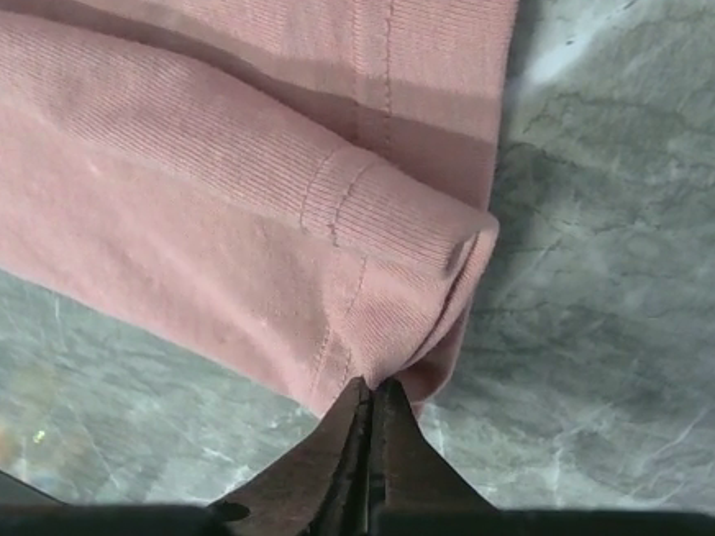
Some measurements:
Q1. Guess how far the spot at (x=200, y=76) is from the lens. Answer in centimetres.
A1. Roughly 11.7 centimetres.

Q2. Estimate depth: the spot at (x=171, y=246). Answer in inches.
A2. I'd estimate 6.3 inches.

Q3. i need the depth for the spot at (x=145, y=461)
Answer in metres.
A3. The spot at (x=145, y=461) sits about 0.290 metres away.

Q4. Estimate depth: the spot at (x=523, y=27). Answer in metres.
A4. Its depth is about 0.096 metres.

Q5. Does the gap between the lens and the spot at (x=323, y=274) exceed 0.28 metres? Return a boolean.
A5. False

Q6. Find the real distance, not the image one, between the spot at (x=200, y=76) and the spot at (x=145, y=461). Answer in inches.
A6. Somewhere around 8.7 inches.

